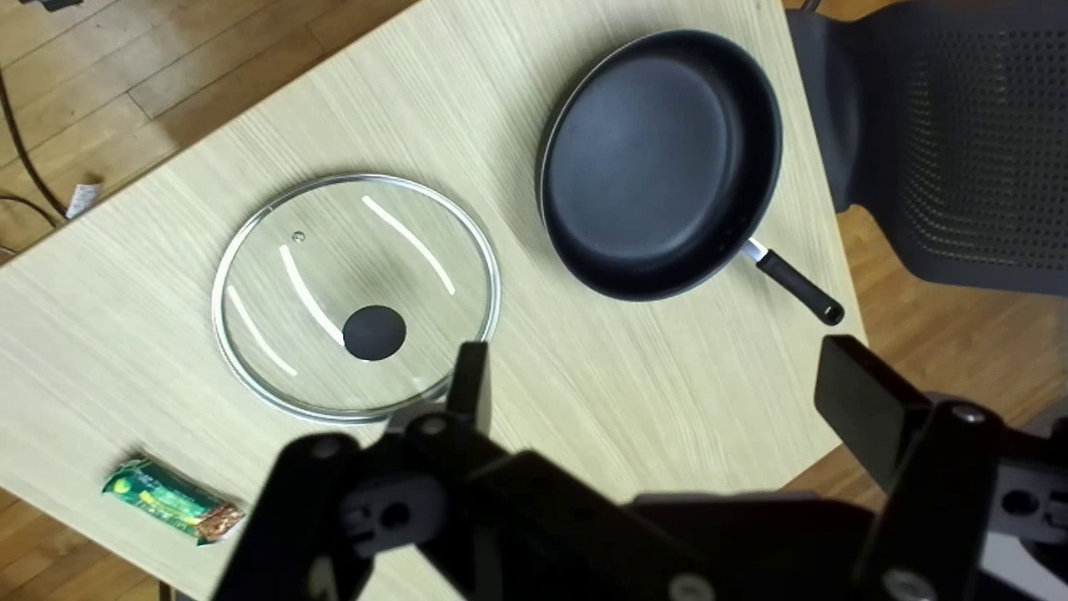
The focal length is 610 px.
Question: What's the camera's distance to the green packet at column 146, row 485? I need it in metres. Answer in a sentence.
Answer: The green packet at column 146, row 485 has a depth from the camera of 0.597 m.

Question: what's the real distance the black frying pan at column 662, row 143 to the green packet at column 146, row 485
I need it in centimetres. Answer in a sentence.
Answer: The distance of the black frying pan at column 662, row 143 from the green packet at column 146, row 485 is about 62.9 cm.

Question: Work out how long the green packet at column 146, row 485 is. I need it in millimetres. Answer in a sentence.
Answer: Along its longest axis, the green packet at column 146, row 485 measures 127 mm.

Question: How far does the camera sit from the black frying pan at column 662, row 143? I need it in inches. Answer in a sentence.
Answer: From the viewpoint of this photo, the black frying pan at column 662, row 143 is 26.2 in away.

